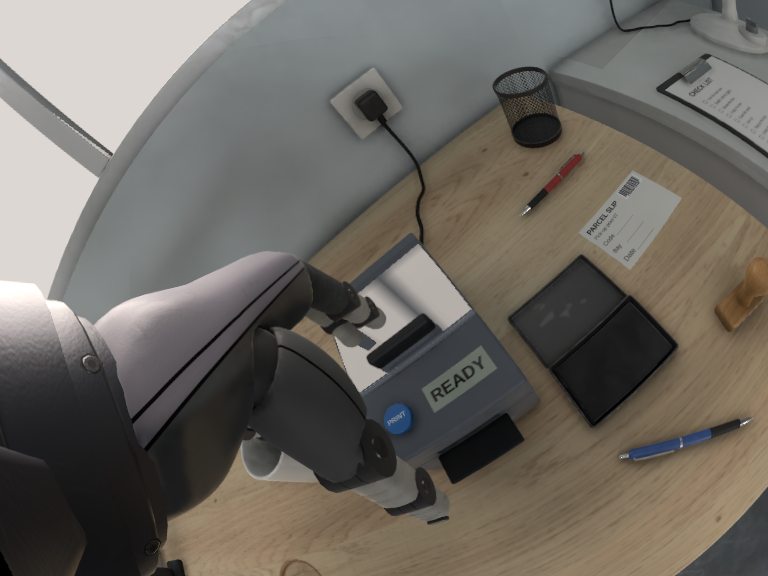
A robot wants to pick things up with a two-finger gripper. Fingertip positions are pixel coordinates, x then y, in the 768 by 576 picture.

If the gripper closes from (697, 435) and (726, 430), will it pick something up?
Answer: No

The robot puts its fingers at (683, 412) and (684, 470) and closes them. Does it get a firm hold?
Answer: Yes

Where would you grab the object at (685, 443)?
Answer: [[686, 407], [687, 472]]

